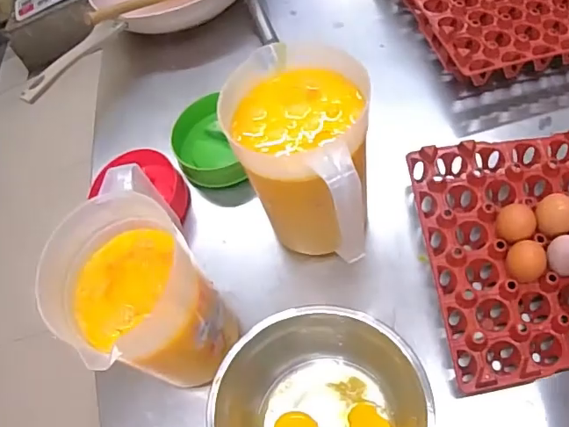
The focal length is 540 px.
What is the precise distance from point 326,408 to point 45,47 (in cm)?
208.4

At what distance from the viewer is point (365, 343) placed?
0.52 meters

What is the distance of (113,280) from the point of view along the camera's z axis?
1.563ft

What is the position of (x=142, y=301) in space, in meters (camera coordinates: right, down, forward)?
(-0.127, 0.073, 0.464)

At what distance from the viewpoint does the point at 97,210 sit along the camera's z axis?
0.47 metres

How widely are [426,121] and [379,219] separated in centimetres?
16.6

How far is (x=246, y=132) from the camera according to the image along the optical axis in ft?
1.66

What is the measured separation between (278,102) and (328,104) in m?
0.05

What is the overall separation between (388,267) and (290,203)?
5.74 inches

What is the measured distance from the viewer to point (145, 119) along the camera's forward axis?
0.80 metres

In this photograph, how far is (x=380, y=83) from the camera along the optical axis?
753 mm

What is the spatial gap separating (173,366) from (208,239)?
23.3 centimetres

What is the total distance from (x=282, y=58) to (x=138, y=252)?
225 mm

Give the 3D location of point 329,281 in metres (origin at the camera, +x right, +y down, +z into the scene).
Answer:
(0.052, 0.078, 0.618)

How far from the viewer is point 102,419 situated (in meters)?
0.58

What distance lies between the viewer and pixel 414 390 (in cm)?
51.2

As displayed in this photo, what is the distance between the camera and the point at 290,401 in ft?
1.81

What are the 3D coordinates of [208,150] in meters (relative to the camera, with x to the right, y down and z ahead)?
(-0.104, -0.086, 0.730)
